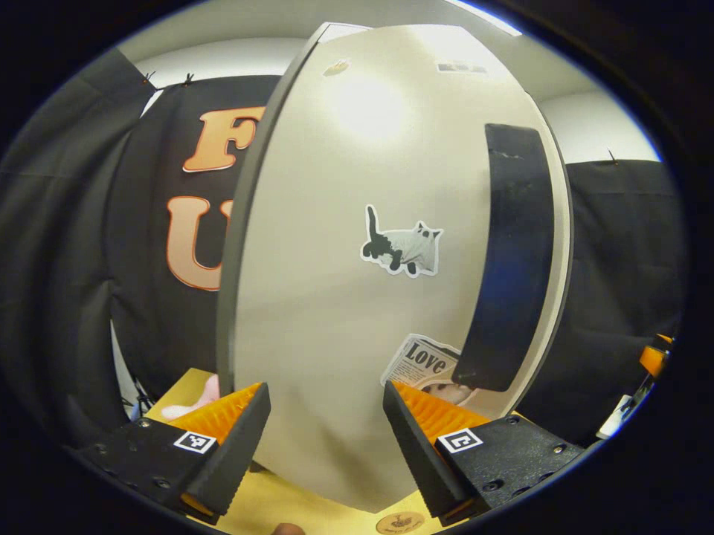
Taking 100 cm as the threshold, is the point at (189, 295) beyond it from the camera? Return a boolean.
False
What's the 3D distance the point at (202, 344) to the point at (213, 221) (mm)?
~448 mm
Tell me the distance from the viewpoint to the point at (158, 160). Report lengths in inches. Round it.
It's roughly 20 in from the lens.
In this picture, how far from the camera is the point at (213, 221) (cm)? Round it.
About 59 cm from the camera.
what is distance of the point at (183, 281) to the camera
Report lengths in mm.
That's 576 mm.
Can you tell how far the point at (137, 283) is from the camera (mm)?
524 mm, roughly.
